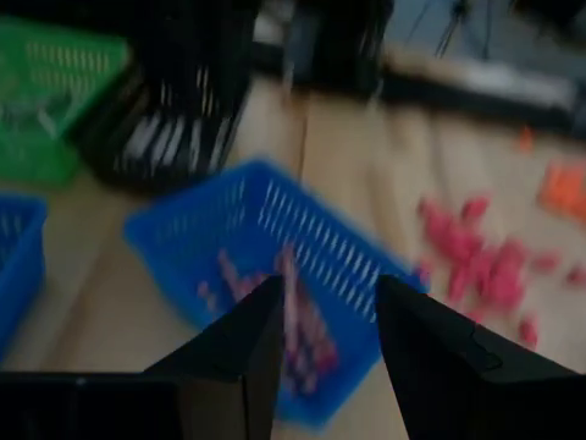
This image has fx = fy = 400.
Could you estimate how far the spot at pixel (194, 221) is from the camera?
Around 0.267 m.
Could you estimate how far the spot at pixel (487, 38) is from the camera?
Around 3.239 m.
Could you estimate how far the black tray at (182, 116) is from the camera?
Around 0.392 m.
